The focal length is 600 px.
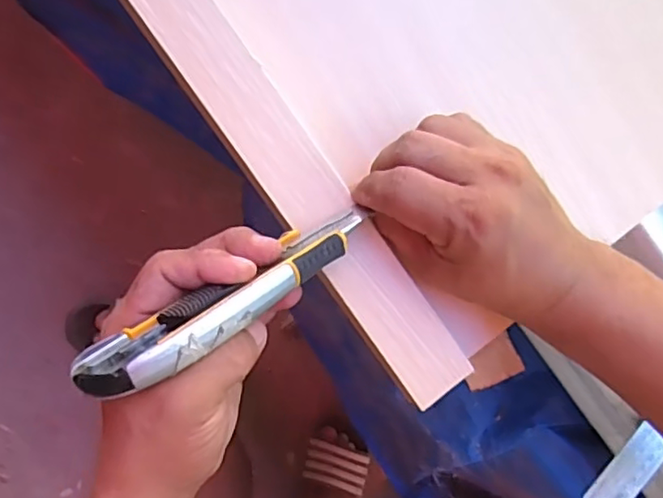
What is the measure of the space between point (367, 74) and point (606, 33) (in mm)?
153

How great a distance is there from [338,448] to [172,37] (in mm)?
819

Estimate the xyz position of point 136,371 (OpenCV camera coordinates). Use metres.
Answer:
(-0.082, 0.051, 0.252)

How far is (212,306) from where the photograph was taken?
268 mm

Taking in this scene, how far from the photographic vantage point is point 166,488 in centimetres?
28.0

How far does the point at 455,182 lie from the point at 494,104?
0.314ft

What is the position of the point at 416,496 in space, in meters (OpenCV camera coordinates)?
(0.082, 0.241, 0.585)

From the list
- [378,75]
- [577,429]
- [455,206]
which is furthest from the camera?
[577,429]

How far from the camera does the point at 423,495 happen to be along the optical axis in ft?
1.915

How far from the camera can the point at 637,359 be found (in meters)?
0.292

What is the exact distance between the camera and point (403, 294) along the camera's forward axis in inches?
13.07

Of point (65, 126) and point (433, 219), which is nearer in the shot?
point (433, 219)

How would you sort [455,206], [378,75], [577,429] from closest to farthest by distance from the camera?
[455,206] → [378,75] → [577,429]

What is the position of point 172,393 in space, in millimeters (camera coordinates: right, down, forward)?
(-70, 63, 262)

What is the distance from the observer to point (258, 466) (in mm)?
1023

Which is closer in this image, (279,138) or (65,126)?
(279,138)

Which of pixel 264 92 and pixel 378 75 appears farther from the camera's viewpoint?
pixel 378 75

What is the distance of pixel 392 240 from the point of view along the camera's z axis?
323 millimetres

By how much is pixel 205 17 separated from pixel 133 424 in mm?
205

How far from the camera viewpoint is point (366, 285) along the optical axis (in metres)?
0.327

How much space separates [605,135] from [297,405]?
2.508ft

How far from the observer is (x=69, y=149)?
3.191 feet

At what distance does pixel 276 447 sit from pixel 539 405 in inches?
25.99
